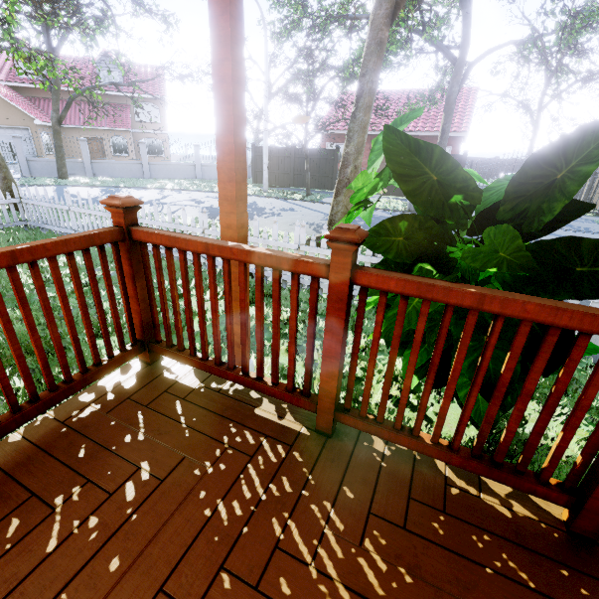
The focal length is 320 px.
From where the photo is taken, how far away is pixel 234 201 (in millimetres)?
2408

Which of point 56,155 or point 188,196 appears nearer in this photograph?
point 188,196

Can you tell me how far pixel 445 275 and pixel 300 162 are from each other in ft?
68.2

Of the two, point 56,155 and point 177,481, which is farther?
point 56,155

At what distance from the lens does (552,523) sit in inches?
53.1

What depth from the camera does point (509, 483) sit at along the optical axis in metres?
1.35

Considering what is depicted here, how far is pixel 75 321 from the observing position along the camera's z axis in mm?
4110

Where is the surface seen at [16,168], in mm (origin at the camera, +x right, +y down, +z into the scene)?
(-17183, -7965, 18914)

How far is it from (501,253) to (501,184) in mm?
562

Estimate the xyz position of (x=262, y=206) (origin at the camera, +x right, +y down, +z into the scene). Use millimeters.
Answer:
(-1710, -4329, 14617)

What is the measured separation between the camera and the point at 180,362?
6.58 feet

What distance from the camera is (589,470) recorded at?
1261 millimetres

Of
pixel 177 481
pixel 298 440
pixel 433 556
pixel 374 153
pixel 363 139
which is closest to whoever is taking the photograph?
pixel 433 556

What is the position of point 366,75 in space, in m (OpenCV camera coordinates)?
(1.40, -4.72, 6.65)

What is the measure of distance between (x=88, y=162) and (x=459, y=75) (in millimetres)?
22932

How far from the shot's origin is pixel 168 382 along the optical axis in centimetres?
200

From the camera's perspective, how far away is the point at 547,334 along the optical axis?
110 cm

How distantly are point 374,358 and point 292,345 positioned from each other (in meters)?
0.41

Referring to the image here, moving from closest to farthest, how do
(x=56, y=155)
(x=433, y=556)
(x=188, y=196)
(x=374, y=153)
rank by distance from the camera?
1. (x=433, y=556)
2. (x=374, y=153)
3. (x=188, y=196)
4. (x=56, y=155)

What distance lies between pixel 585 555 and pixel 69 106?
1013 inches

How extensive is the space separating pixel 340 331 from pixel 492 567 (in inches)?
40.1

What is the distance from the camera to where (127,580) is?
1093 mm

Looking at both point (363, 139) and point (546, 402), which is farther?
point (363, 139)
